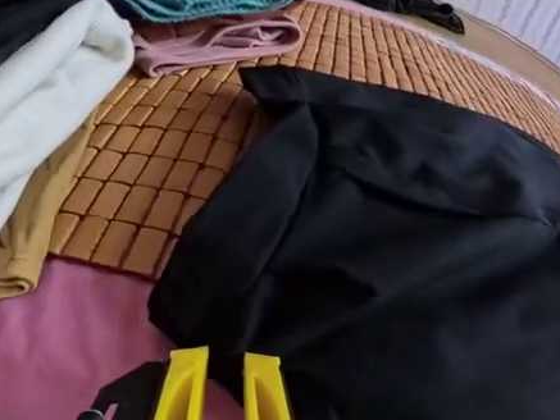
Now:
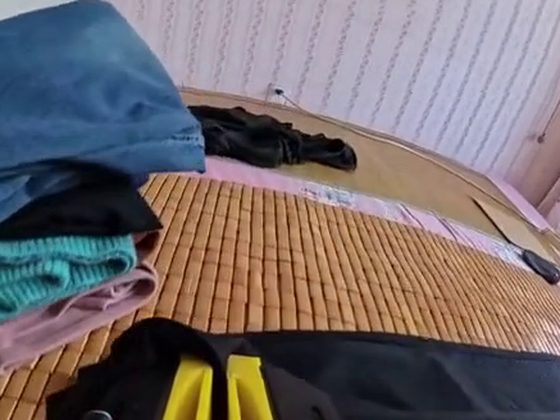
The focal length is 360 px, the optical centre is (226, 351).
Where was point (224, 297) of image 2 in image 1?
[360, 65]
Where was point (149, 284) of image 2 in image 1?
[293, 35]
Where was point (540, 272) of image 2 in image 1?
out of view
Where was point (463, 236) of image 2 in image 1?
out of view
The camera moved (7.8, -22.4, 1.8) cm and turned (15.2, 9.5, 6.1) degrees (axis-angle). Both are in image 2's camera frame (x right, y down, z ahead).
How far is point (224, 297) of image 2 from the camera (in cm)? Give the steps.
Same point in image 1: (360, 65)
Lens distortion: too large to triangulate
Estimated depth ~ 49.3 cm
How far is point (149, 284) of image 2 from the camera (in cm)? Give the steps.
Same point in image 1: (293, 35)
Lens distortion: too large to triangulate
Estimated depth ~ 44.9 cm
